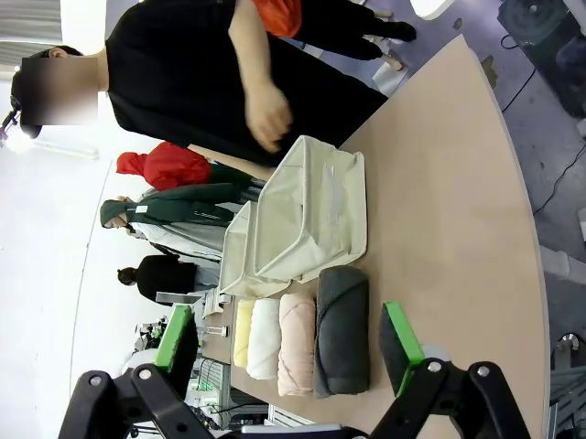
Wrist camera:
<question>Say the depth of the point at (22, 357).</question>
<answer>about 310.3 centimeters</answer>
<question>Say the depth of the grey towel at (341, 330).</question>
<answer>about 48.8 centimeters</answer>
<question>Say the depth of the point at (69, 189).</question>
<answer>about 431.9 centimeters</answer>
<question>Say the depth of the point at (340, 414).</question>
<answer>about 52.7 centimeters</answer>
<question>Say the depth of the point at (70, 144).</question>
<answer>about 447.0 centimeters</answer>
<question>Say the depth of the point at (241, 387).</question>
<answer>about 105.9 centimeters</answer>
